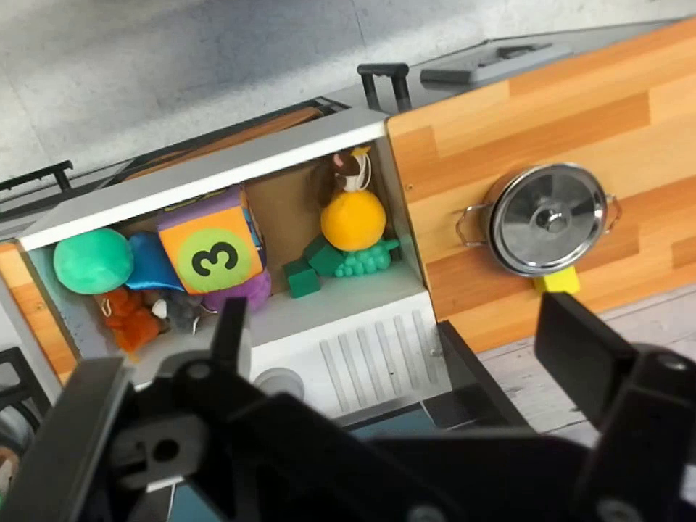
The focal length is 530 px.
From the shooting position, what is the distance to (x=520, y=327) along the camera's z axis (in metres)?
0.511

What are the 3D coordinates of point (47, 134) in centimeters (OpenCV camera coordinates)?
(-52.8, -22.3, 90.2)

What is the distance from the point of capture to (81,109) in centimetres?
89.6

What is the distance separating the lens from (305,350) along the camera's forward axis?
50.0 cm

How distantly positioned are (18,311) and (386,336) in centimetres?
32.2

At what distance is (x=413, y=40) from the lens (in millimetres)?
943

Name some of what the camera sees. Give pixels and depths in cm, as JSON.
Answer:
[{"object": "orange ball", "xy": [353, 222], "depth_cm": 48.9}, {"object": "number cube", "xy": [212, 250], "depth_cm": 45.6}, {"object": "lidded pot", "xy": [549, 220], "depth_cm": 44.1}]

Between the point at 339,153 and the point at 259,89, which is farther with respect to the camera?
the point at 259,89

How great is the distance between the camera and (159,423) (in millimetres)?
97

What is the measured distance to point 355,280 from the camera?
0.543 m

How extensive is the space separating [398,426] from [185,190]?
0.288 meters

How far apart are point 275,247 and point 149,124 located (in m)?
0.514

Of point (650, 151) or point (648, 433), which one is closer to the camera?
point (648, 433)

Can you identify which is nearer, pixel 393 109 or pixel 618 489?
pixel 618 489

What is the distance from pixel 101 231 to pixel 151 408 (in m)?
0.398

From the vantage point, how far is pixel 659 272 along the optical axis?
20.12 inches

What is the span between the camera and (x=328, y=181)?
524mm

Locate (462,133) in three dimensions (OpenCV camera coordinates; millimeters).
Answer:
(91, -103, 433)
